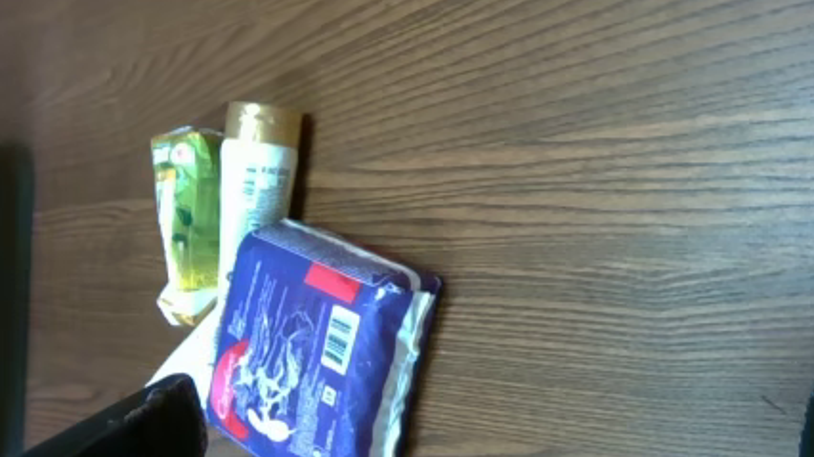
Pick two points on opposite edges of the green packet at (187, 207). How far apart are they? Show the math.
Real size ≈ 13.4 cm
Edges: (187, 127), (187, 324)
Apparent size = 324 - 127 = 197 px
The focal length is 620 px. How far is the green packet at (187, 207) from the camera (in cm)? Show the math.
Depth = focal length × real size / apparent size = 620 × 13.4 / 197 = 42.2 cm
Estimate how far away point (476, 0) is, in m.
0.367
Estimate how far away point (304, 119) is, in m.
0.432
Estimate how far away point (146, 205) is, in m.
0.518
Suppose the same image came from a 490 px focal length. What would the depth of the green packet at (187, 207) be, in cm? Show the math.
Depth = focal length × real size / apparent size = 490 × 13.4 / 197 = 33.3 cm
